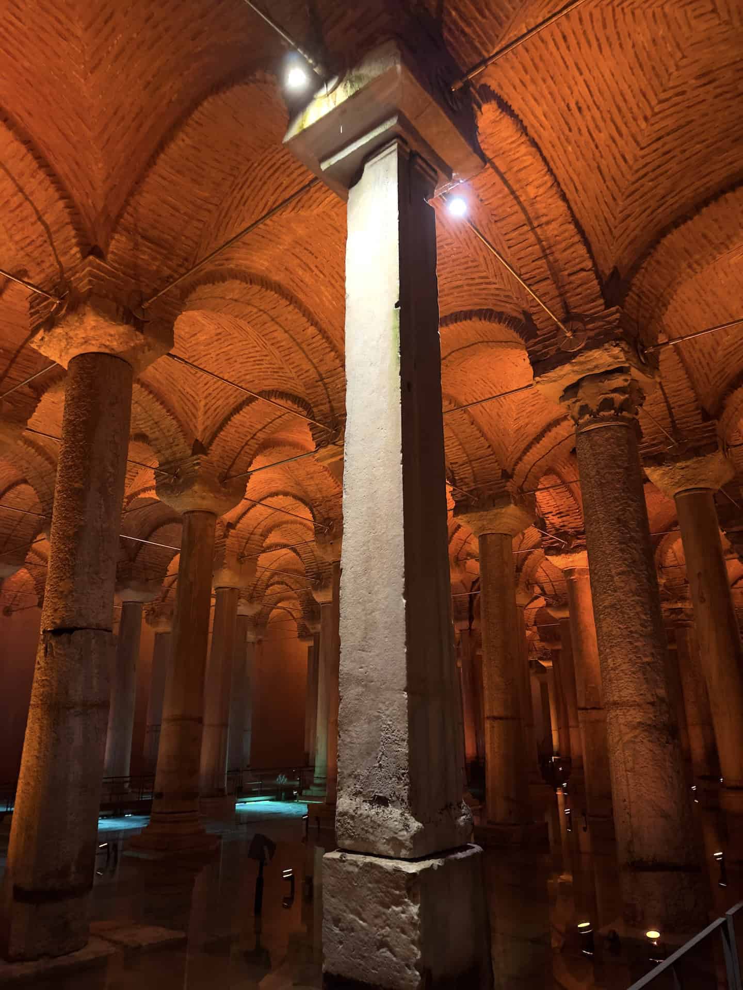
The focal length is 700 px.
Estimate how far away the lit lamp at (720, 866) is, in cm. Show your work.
Opposite edges: (717, 850), (724, 888)
Real span ≈ 36.3 cm
Span in pixels = √((724 - 717)² + (888 - 850)²) = 39 px
Depth = focal length × real span / span in pixels = 700 × 36.3 / 39 = 651.5 cm
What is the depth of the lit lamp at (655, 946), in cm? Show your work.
Opposite edges: (652, 929), (656, 964)
Real span ≈ 24.5 cm
Span in pixels = √((656 - 652)² + (964 - 929)²) = 35 px
Depth = focal length × real span / span in pixels = 700 × 24.5 / 35 = 490.0 cm
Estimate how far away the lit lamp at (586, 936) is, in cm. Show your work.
Opposite edges: (583, 920), (590, 957)
Real span ≈ 26.0 cm
Span in pixels = √((590 - 583)² + (957 - 920)²) = 38 px
Depth = focal length × real span / span in pixels = 700 × 26.0 / 38 = 478.9 cm
